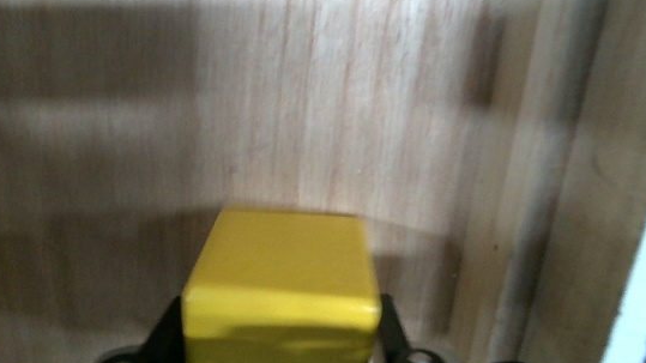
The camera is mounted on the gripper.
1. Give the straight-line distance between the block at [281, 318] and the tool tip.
5 cm.
